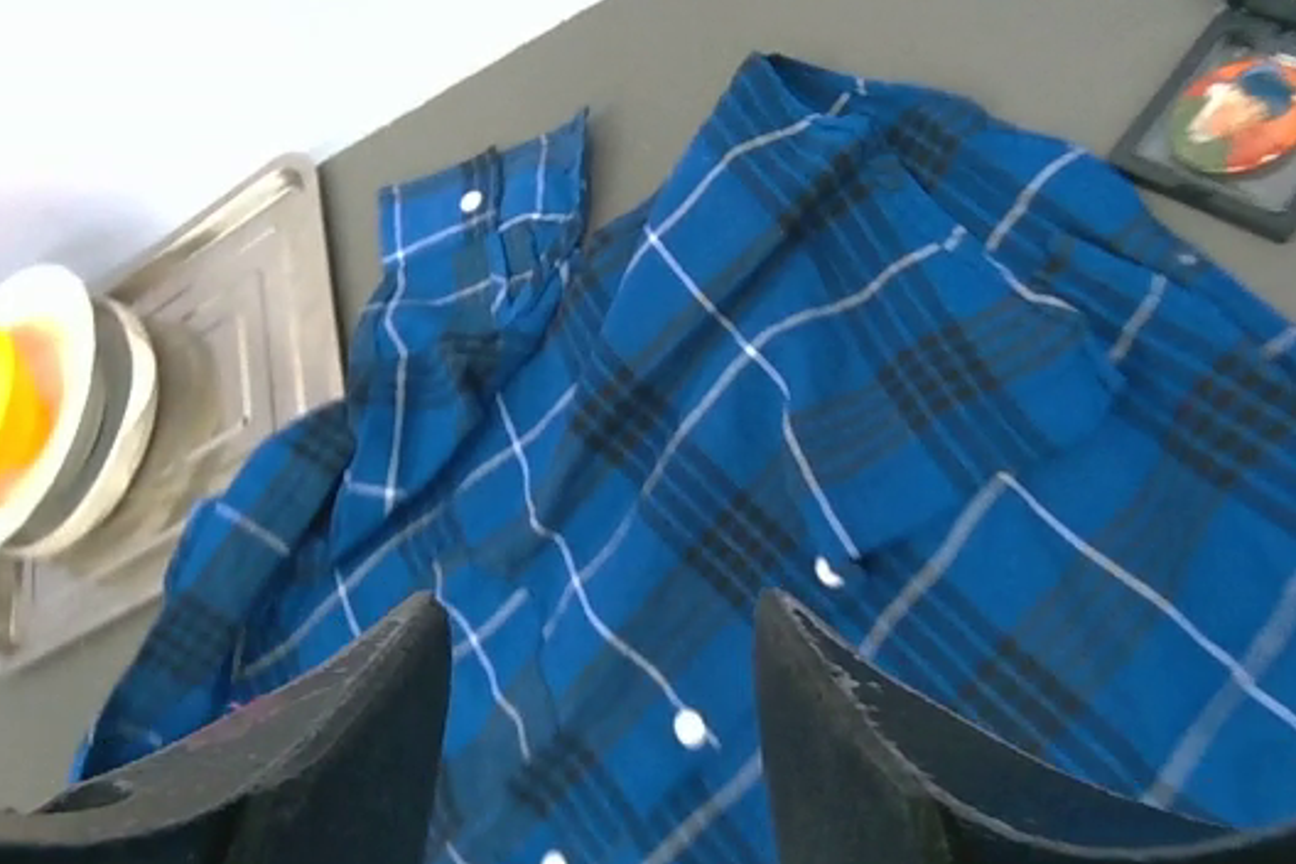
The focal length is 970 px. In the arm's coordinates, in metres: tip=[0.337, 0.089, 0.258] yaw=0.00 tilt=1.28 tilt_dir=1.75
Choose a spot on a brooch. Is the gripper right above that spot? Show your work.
Brooch: pixel (1243, 114)
Spot straight below the gripper: (943, 735)
Offset right in the picture ≈ 0.133 m
Offset up in the picture ≈ 0.212 m
Picture right, in the arm's axes = (cos(yaw), sin(yaw)) = (cos(0.00), sin(0.00)) = (1.000, 0.000)
Picture up, in the arm's axes = (-sin(yaw), cos(yaw)) = (0.000, 1.000)
Move = offset right × picture right + offset up × picture up = 0.133 × (1.000, 0.000) + 0.212 × (0.000, 1.000) = (0.133, 0.212) m
Target = tip + move = (0.337, 0.089) + (0.133, 0.212) = (0.470, 0.301) m
Length of the move = √(0.133² + 0.212²) = 0.250 m
Lined up (within 0.02 m)? 0.250 ≥ 0.02, so no
